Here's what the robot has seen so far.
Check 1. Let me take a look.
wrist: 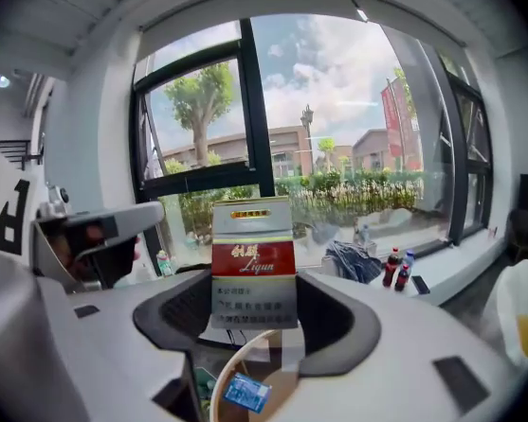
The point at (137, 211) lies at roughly 10.9 centimetres from the camera.
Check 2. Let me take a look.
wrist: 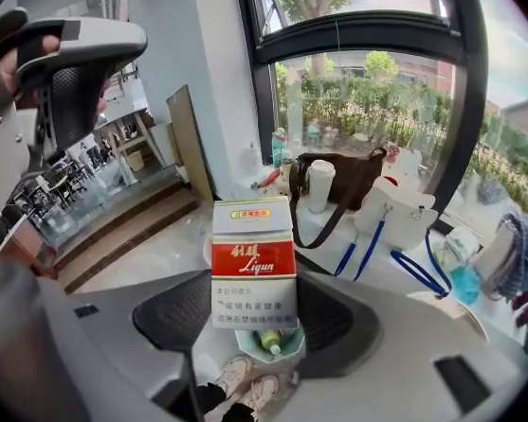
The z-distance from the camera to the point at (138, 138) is 109.2 centimetres.
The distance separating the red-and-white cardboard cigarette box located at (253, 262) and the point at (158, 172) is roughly 181.0 centimetres.
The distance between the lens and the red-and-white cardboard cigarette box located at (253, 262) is 9.0 centimetres.
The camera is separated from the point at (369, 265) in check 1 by 60.0 centimetres.
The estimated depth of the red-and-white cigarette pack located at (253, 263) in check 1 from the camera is 9.1 centimetres.
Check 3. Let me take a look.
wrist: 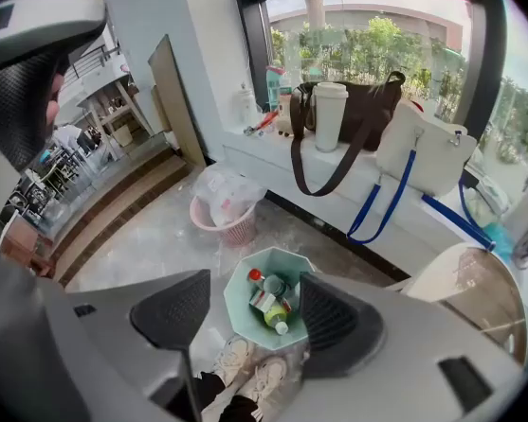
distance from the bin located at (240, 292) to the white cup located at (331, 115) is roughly 54.1 centimetres
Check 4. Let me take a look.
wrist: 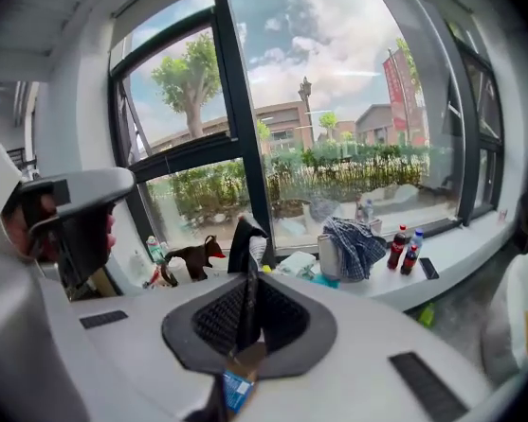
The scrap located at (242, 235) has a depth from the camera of 10.8 centimetres.
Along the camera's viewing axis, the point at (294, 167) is 69.1 centimetres out.
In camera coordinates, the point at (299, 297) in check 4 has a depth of 7.2 centimetres.
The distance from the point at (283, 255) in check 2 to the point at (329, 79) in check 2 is 80.9 centimetres.
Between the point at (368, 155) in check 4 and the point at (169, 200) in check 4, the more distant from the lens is the point at (169, 200) in check 4.
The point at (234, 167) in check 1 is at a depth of 71.4 centimetres.
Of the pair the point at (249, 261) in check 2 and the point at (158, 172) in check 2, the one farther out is the point at (158, 172) in check 2.
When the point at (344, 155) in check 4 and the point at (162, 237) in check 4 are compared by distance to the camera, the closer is the point at (344, 155) in check 4.
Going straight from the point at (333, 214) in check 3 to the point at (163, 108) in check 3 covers 160.6 centimetres.
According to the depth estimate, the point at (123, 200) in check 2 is 113.1 centimetres from the camera.
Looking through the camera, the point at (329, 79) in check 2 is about 48.4 centimetres away.
